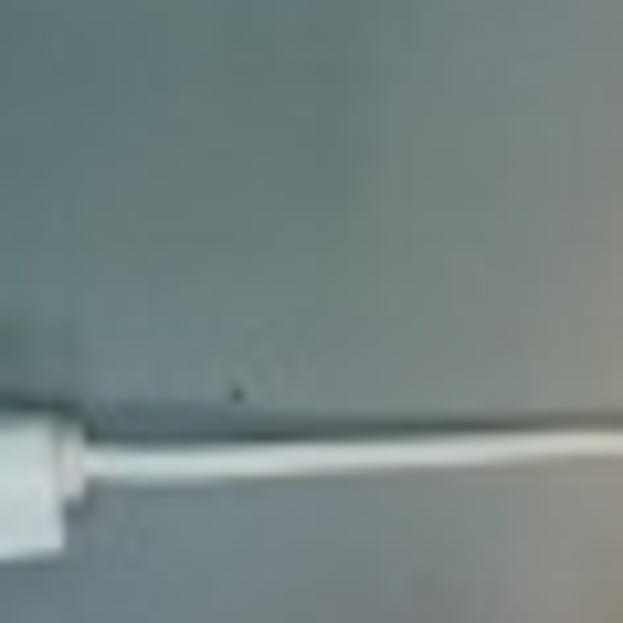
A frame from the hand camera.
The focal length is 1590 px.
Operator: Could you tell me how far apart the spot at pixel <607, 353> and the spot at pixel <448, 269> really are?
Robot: 3.9 cm
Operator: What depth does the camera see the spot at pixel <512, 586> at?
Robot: 36.1 cm
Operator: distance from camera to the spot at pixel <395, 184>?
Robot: 32.7 cm
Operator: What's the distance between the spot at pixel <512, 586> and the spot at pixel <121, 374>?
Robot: 10.1 cm
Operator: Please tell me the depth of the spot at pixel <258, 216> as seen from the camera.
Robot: 33.0 cm
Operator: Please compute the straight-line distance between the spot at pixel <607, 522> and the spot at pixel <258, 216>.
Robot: 10.5 cm
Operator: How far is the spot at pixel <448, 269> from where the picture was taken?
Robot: 33.3 cm
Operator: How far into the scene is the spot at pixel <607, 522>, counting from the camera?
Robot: 35.5 cm
